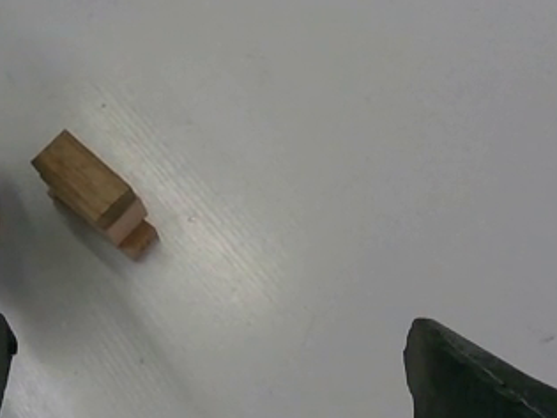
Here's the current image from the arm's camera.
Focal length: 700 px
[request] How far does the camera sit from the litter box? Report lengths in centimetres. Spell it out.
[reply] no litter box visible
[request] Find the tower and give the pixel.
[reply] <92, 193>
